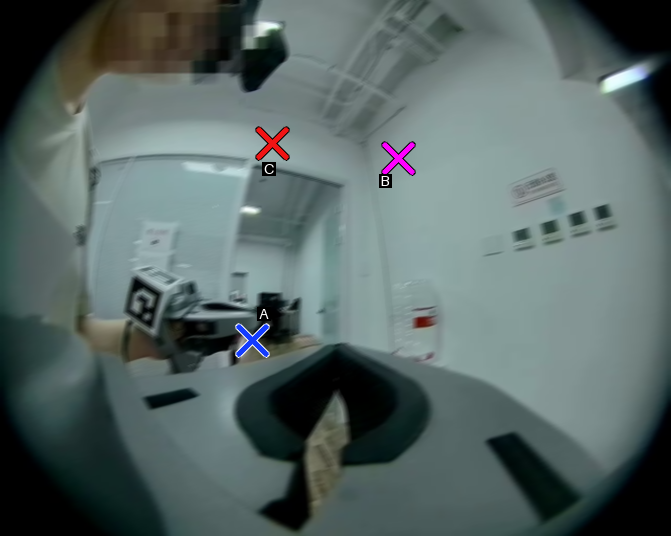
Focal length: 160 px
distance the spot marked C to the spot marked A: 3.96 m
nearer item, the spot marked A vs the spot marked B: The spot marked B
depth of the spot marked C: 1.25 m
